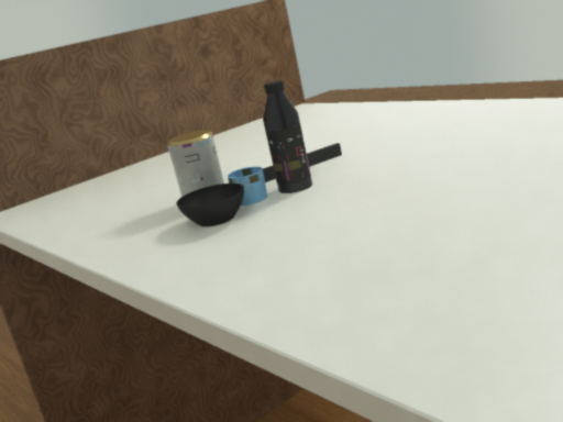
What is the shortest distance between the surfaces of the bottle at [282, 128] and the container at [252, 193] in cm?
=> roughly 2 centimetres
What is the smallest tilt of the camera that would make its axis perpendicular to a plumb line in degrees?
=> roughly 18°
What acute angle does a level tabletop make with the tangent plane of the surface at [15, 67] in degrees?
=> roughly 90°
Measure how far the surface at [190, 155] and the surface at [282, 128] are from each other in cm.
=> roughly 15 centimetres
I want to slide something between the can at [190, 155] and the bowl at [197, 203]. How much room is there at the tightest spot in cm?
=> roughly 3 centimetres
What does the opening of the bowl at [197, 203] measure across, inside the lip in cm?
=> roughly 9 centimetres
